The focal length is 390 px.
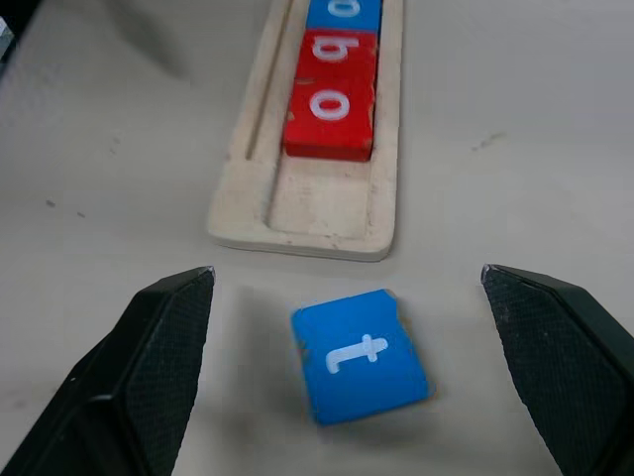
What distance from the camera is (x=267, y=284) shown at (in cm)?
12.0

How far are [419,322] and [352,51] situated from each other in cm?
10.8

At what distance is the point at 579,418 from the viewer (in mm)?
65

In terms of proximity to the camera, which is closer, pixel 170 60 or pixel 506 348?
pixel 506 348

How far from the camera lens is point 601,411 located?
61 millimetres

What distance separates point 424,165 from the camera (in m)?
0.140

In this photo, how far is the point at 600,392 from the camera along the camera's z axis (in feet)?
0.199

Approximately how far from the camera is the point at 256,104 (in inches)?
6.03

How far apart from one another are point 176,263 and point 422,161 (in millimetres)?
92

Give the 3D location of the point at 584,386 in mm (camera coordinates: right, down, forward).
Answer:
(45, 25, 64)

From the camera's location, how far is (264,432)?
0.330 feet

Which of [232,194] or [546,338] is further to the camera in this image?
[232,194]

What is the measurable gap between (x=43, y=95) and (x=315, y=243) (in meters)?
0.134

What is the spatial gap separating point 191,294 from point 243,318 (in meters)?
0.035

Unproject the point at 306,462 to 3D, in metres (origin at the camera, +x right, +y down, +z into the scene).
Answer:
(-0.001, 0.056, 0.097)

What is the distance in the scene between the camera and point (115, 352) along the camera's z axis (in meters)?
0.061

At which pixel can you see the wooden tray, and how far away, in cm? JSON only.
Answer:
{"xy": [327, 212], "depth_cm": 13.0}

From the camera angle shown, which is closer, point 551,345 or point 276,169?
point 551,345
